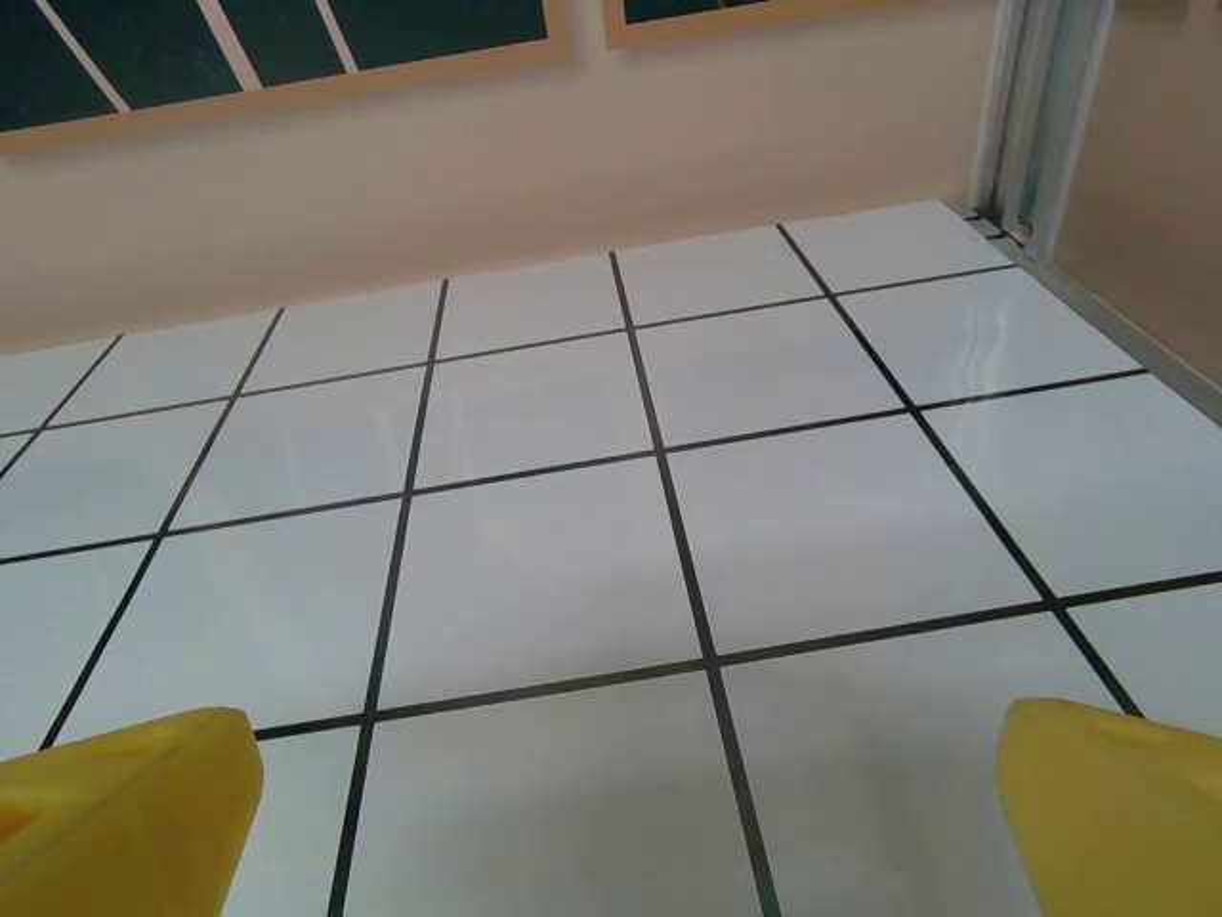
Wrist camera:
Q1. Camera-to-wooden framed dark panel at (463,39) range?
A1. 40.3 centimetres.

